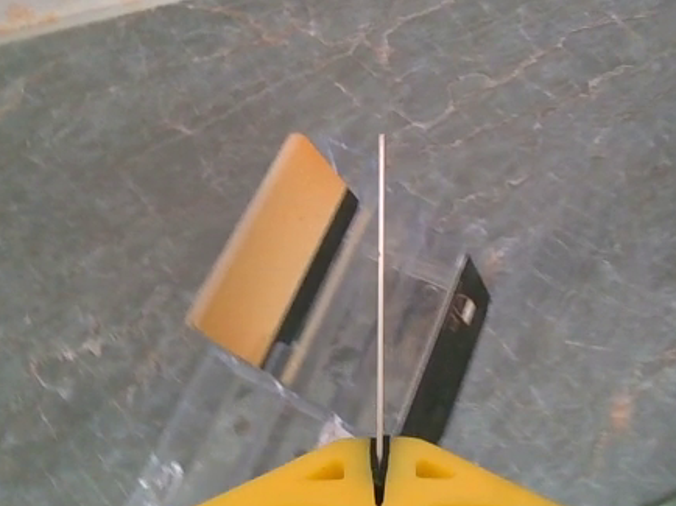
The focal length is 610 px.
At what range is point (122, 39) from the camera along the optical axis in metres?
0.403

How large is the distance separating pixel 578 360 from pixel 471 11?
0.802 ft

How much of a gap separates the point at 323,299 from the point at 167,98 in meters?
0.199

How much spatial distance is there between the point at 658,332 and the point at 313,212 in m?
0.208

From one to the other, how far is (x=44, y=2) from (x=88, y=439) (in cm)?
28.8

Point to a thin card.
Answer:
(380, 290)

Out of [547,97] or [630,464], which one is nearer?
[630,464]

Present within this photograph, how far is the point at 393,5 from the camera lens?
41.5cm

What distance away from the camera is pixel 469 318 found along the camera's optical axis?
0.993 feet

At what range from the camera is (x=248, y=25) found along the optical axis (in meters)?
0.408

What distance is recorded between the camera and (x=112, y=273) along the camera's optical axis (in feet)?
1.118

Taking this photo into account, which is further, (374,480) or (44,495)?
(44,495)

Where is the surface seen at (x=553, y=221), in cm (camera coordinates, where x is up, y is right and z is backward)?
(1.8, 12.6, -35.1)

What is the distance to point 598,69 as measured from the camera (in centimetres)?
39.4

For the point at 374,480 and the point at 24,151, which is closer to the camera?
the point at 374,480

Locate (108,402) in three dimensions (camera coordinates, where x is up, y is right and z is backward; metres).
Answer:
(-0.075, -0.115, -0.314)

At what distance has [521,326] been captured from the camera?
327 millimetres

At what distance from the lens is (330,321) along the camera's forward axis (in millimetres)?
265
